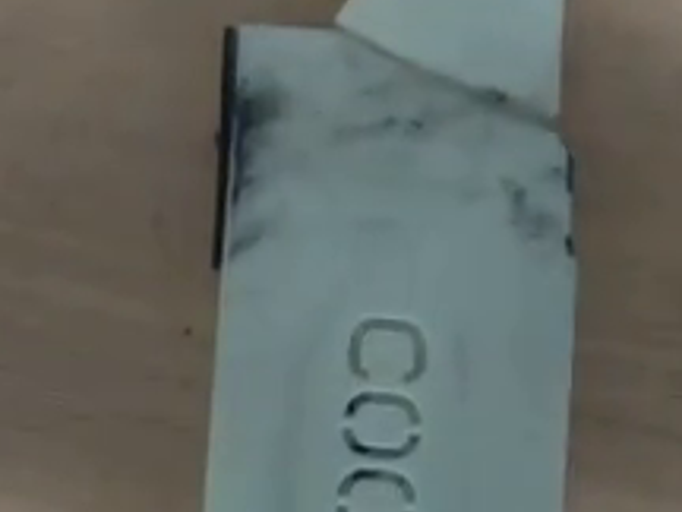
### Estimate the camera's range to pixel (664, 292).
Options: 0.220 m | 0.333 m | 0.146 m
0.146 m

### camera to pixel (481, 339) distance pls
Options: 0.444 m | 0.236 m | 0.125 m
0.125 m

### From where this photo was taken, how far away is pixel (677, 406)?
Options: 0.034 m | 0.089 m | 0.146 m | 0.055 m
0.146 m

### What's the z-distance of pixel (11, 428) from the camera?
Options: 0.072 m | 0.275 m | 0.037 m | 0.140 m
0.140 m

